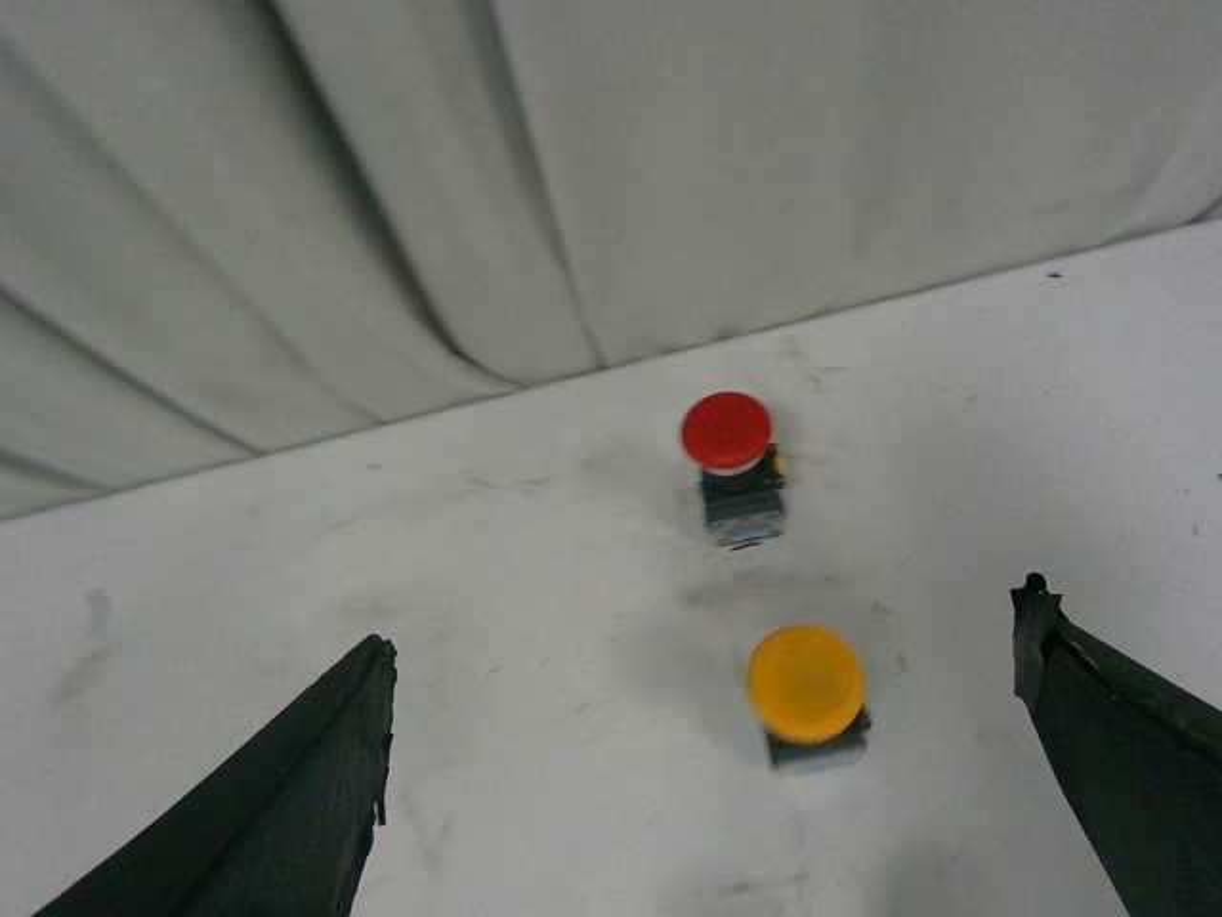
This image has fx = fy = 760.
Give your best guess for how wide the yellow button is.
A: 0.037 metres
B: 0.019 metres

A

What's the camera's distance to the yellow button?
A: 0.246 metres
B: 0.113 metres

A

